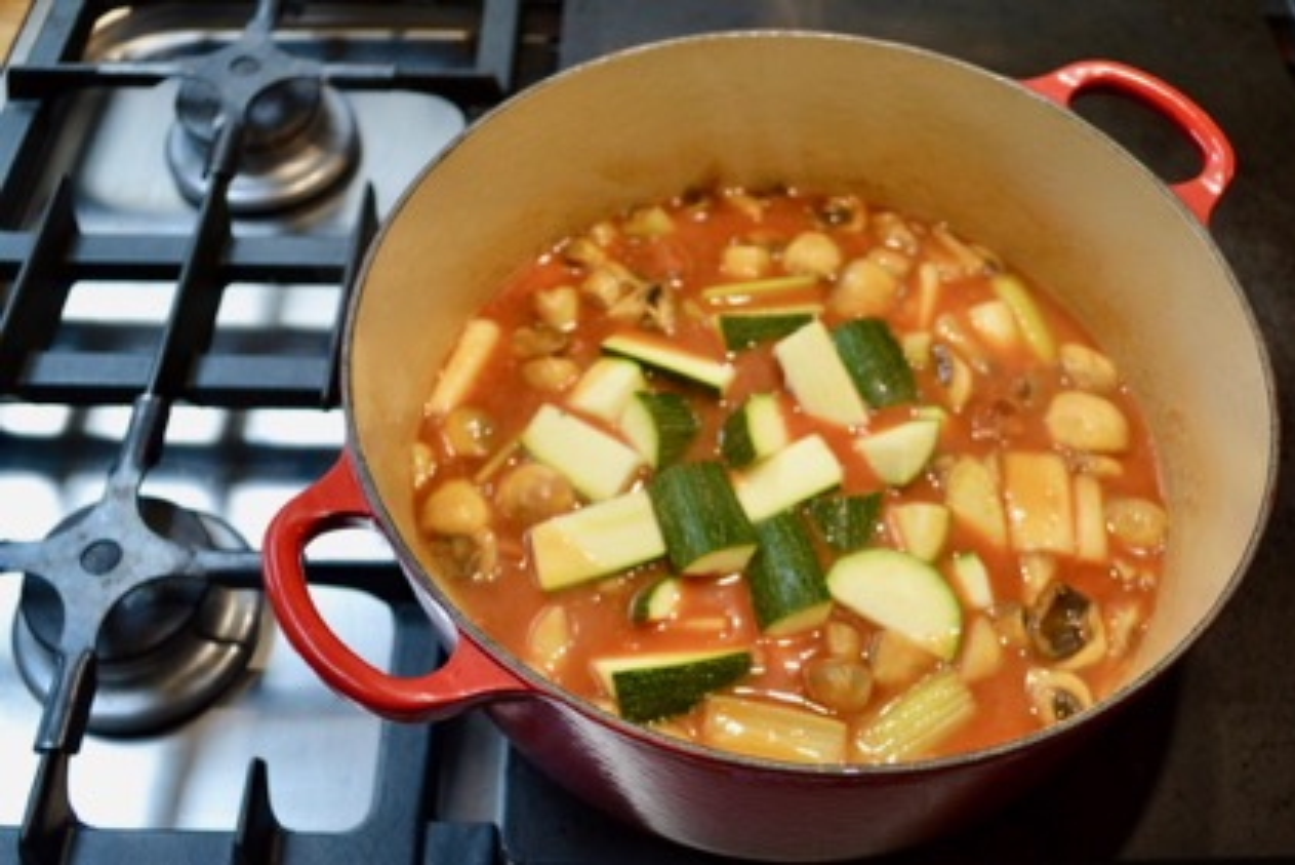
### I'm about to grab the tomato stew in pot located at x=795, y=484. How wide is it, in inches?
About 9.8 in.

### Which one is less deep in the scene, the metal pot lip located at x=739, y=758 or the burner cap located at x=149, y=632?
That would be the metal pot lip.

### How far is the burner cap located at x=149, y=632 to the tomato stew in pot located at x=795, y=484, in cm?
Just about 21.0 cm.

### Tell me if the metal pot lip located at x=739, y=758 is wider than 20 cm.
Yes

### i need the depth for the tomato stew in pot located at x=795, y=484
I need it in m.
Close to 0.702 m.

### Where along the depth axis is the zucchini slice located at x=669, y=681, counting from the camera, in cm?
The camera is 64.3 cm from the zucchini slice located at x=669, y=681.

